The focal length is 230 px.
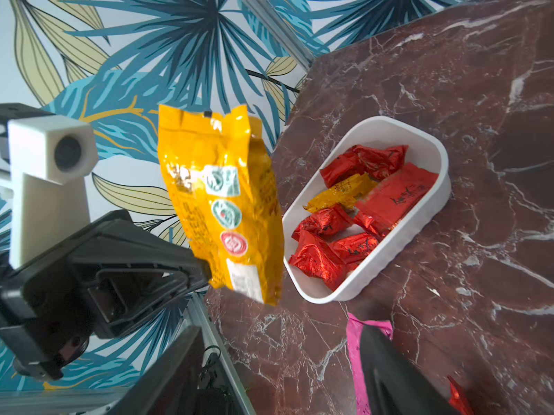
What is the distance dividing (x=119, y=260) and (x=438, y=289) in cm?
31.0

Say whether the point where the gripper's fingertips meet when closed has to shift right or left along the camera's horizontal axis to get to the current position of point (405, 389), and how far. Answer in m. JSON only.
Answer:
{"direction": "right", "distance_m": 0.034}

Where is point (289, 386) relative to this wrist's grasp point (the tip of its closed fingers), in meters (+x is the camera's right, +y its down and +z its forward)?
(0.018, 0.206, 0.265)

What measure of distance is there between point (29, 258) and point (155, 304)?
75 millimetres

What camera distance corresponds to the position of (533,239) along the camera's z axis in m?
0.222

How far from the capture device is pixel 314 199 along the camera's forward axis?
14.33 inches

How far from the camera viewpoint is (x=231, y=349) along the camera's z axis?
490 millimetres

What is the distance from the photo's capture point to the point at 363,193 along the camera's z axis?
0.328 m

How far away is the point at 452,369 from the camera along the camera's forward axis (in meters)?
0.234

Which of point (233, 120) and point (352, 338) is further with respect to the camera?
point (352, 338)

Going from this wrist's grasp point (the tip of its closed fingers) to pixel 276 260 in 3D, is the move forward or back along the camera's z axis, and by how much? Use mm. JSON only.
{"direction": "forward", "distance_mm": 36}

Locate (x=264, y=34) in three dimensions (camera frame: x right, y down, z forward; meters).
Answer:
(-0.034, -0.442, 0.634)

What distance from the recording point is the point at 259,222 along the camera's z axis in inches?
4.45

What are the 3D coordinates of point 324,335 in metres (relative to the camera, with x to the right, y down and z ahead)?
(0.071, 0.176, 0.347)

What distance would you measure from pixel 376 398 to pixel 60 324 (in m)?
0.180

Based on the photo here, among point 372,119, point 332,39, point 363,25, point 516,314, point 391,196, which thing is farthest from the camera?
point 332,39

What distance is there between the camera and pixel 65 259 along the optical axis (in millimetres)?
143

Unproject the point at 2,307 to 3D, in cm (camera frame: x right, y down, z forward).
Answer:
(-14.5, 5.0, 12.5)

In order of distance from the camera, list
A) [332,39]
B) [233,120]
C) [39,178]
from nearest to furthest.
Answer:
[233,120], [39,178], [332,39]

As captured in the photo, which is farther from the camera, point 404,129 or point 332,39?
point 332,39

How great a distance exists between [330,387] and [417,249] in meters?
0.207

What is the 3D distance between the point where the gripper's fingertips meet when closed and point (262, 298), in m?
0.043

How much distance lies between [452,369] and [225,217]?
277mm

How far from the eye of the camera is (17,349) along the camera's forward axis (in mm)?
133

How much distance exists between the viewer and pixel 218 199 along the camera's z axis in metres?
0.107

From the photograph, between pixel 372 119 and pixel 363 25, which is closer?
pixel 372 119
